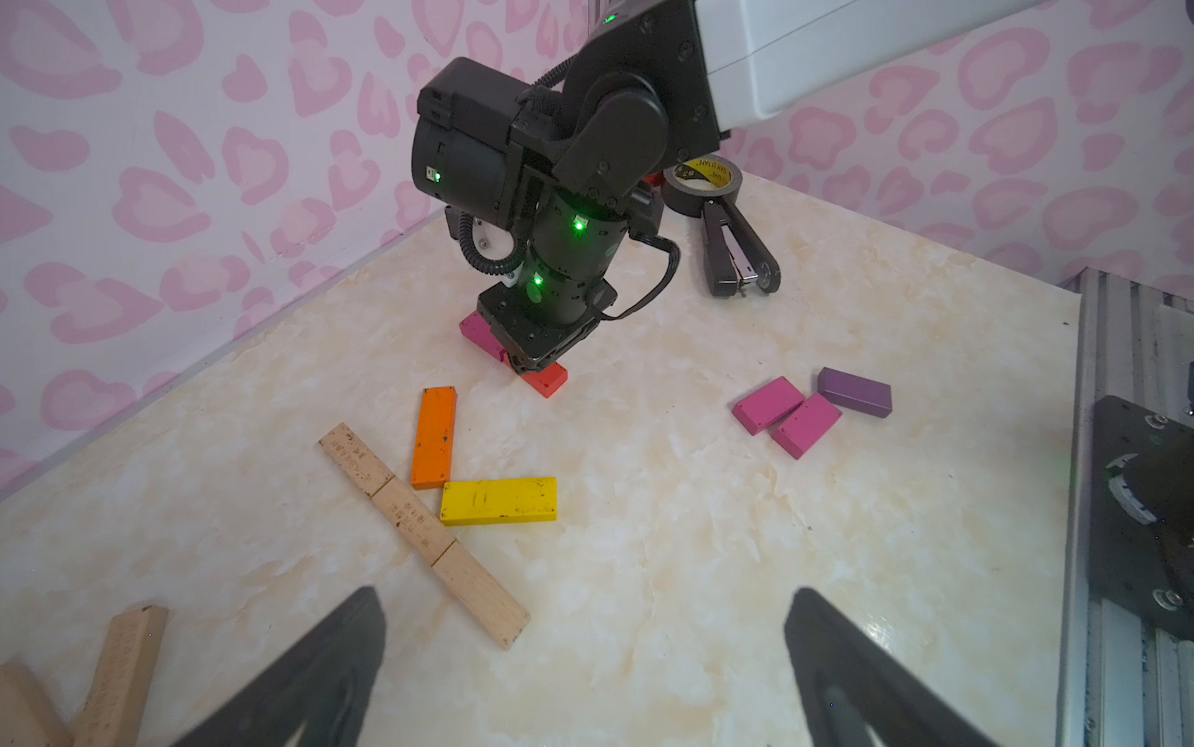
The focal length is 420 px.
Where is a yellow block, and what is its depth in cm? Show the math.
Position in the image: (496, 499)
Opposite edges: (441, 504), (556, 498)
Size in pixels = sqrt((556 - 441)**2 + (504 - 498)**2) = 115 px
Actual size ~ 9.0 cm
Depth = focal length * actual size / size in pixels = 420 * 9.0 / 115 = 32.9 cm
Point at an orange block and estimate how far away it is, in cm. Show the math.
Position in the image: (435, 437)
Opposite edges: (429, 488), (437, 388)
Size in pixels = sqrt((437 - 429)**2 + (488 - 388)**2) = 100 px
Actual size ~ 8.7 cm
Depth = focal length * actual size / size in pixels = 420 * 8.7 / 100 = 36.5 cm
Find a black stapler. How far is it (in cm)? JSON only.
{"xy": [737, 253], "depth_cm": 48.5}
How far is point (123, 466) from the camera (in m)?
0.36
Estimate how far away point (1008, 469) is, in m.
0.36
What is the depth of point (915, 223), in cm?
58.7
